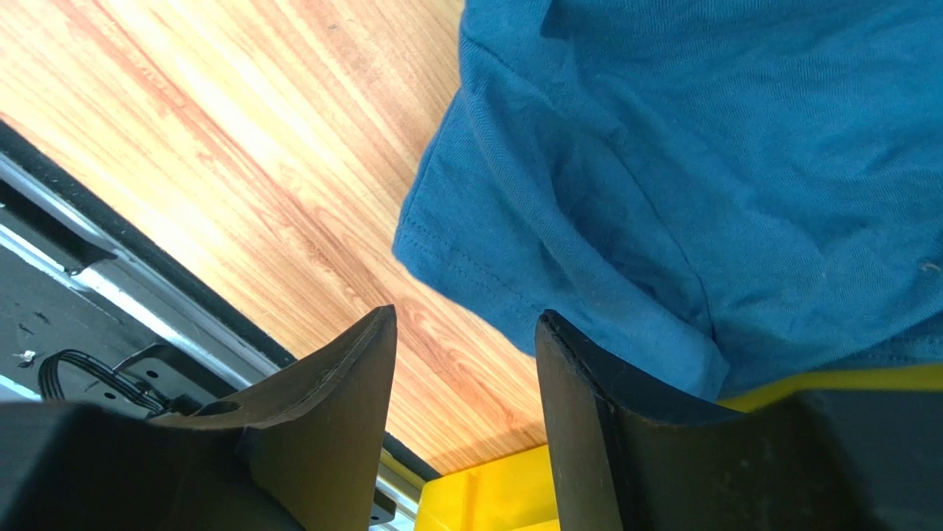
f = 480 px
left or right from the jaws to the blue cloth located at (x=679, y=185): right
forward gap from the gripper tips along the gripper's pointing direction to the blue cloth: 4 centimetres
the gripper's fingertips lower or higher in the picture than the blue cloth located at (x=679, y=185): lower
